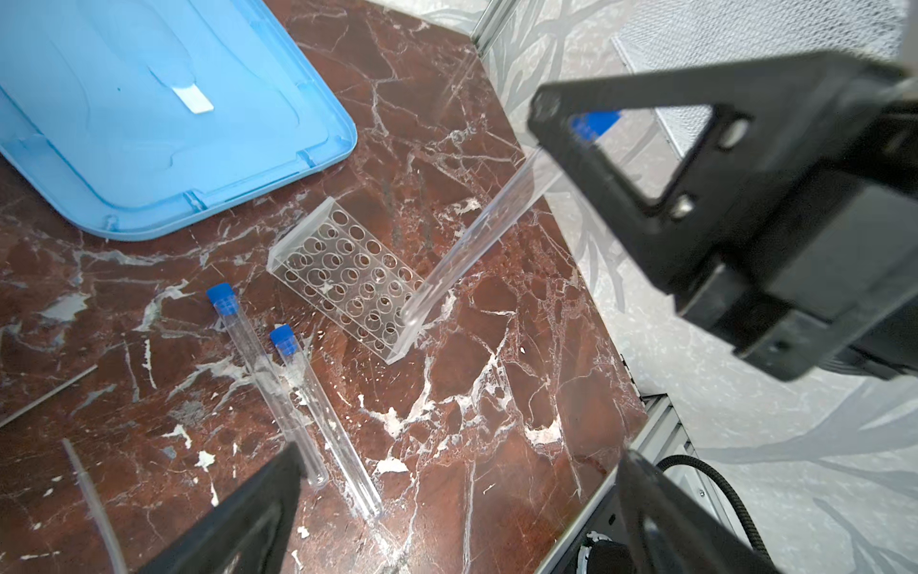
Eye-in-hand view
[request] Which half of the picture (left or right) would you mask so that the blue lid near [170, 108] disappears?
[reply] Left.
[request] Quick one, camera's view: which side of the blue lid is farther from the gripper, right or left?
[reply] Left.
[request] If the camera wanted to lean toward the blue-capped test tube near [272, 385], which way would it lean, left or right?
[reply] Left.
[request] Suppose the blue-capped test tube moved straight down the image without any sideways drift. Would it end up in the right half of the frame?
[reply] No.
